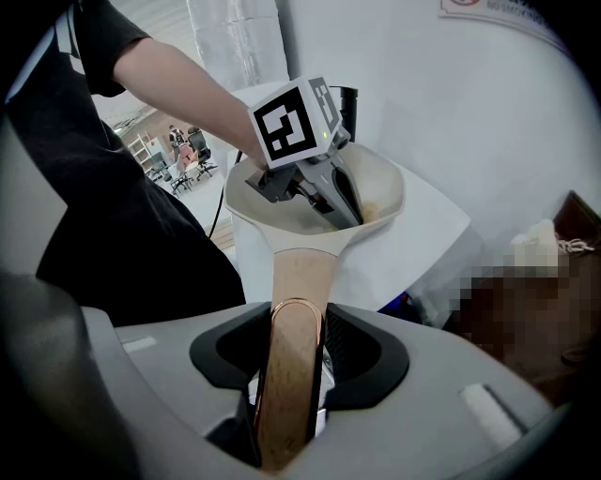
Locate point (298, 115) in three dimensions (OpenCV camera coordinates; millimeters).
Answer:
(-3, -94, 93)

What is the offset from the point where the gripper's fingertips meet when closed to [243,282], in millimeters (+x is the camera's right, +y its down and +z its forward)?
(-72, 12, 73)

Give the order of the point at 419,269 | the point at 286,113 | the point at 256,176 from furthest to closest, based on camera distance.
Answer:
the point at 256,176
the point at 419,269
the point at 286,113

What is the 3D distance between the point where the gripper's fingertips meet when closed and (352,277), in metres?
0.090

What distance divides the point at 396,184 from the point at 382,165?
50 millimetres

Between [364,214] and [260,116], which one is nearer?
[260,116]

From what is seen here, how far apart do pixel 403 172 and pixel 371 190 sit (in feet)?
0.496

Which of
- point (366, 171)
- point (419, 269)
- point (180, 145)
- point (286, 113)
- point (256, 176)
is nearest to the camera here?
point (286, 113)

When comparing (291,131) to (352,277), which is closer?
(291,131)

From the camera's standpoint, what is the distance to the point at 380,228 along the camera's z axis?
0.659ft

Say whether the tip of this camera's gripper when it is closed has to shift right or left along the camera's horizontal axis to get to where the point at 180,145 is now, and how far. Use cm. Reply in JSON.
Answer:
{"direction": "left", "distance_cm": 290.6}

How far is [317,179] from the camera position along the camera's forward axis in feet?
0.469

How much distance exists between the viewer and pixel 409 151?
0.273m

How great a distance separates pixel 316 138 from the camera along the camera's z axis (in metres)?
0.099

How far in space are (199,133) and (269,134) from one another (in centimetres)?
417.4

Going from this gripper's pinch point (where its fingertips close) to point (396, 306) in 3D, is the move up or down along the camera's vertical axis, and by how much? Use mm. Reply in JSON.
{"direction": "down", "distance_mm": 217}

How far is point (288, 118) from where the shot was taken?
0.097 metres

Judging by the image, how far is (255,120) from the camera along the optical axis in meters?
0.108

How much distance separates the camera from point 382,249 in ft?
0.590

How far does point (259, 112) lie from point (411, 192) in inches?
11.66

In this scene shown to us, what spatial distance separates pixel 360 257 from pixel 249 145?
20.0 cm

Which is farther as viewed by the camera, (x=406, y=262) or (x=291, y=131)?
(x=406, y=262)

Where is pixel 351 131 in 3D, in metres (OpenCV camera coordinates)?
(0.132, -0.272, 0.317)

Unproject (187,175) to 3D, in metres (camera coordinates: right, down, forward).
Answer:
(-2.920, -1.503, 2.906)

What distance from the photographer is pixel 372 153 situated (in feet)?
0.772

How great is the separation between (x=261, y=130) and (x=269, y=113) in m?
0.018

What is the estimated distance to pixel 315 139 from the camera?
0.328ft
